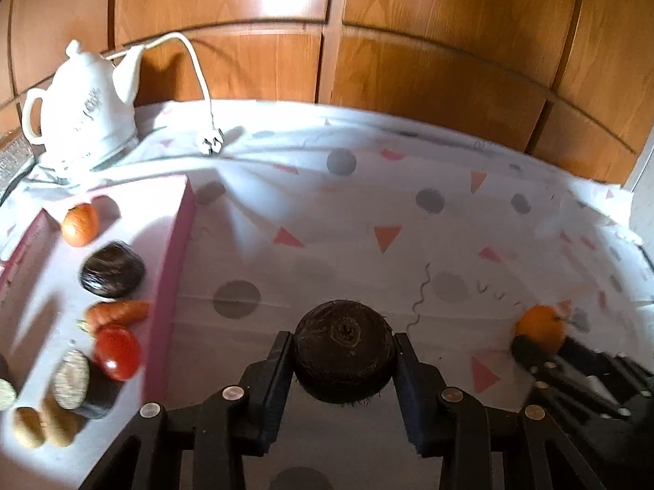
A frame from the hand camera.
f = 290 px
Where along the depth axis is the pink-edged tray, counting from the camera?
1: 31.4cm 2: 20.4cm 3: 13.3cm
2
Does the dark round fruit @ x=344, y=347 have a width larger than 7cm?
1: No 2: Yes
1
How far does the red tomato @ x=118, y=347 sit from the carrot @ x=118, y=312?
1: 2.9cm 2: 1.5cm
1
